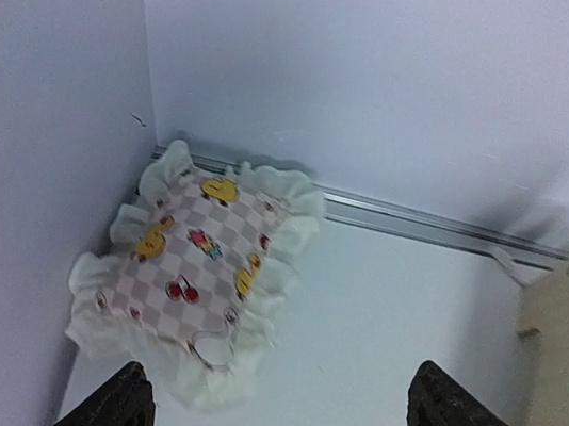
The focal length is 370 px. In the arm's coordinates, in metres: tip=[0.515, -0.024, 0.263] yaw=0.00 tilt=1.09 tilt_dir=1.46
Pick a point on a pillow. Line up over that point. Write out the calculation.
Pillow: pixel (196, 263)
Where the gripper would land: (228, 414)
Error right in the picture ≈ -0.038 m
Error up in the picture ≈ 0.119 m
Picture right, in the arm's axes = (cos(yaw), sin(yaw)) = (cos(0.00), sin(0.00)) = (1.000, 0.000)
Picture up, in the arm's axes = (-sin(yaw), cos(yaw)) = (0.000, 1.000)
Move = error right · picture right + error up · picture up = -0.038 · (1.000, 0.000) + 0.119 · (0.000, 1.000) = (-0.038, 0.119) m
Target = tip + move = (0.515, -0.024) + (-0.038, 0.119) = (0.477, 0.095) m
Distance to move = √((-0.038)² + 0.119²) = 0.125 m
Lined up before the move (within 0.02 m)? 0.125 ≥ 0.02, so no
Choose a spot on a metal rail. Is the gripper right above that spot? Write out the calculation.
Metal rail: pixel (422, 224)
Where the gripper would land: (228, 414)
Error right in the picture ≈ 0.239 m
Error up in the picture ≈ 0.233 m
Picture right, in the arm's axes = (cos(yaw), sin(yaw)) = (cos(0.00), sin(0.00)) = (1.000, 0.000)
Picture up, in the arm's axes = (-sin(yaw), cos(yaw)) = (0.000, 1.000)
Move = error right · picture right + error up · picture up = 0.239 · (1.000, 0.000) + 0.233 · (0.000, 1.000) = (0.239, 0.233) m
Target = tip + move = (0.515, -0.024) + (0.239, 0.233) = (0.754, 0.209) m
Distance to move = √(0.239² + 0.233²) = 0.334 m
Lined up (within 0.02 m)? 0.334 ≥ 0.02, so no
